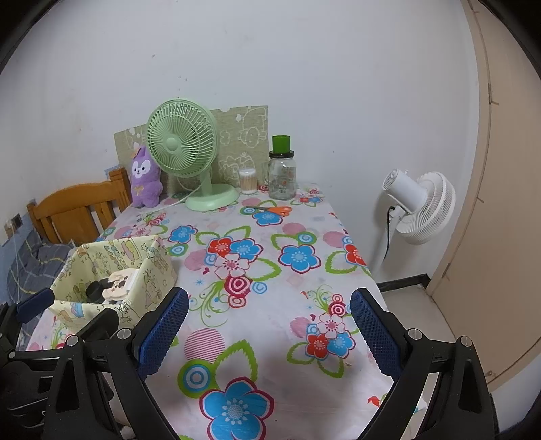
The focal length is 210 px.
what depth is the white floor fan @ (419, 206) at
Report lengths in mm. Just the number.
577
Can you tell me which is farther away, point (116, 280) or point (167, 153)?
point (167, 153)
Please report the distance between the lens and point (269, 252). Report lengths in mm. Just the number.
416
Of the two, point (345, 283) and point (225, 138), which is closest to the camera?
point (345, 283)
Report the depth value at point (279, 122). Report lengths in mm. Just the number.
623
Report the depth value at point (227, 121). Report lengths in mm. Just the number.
612
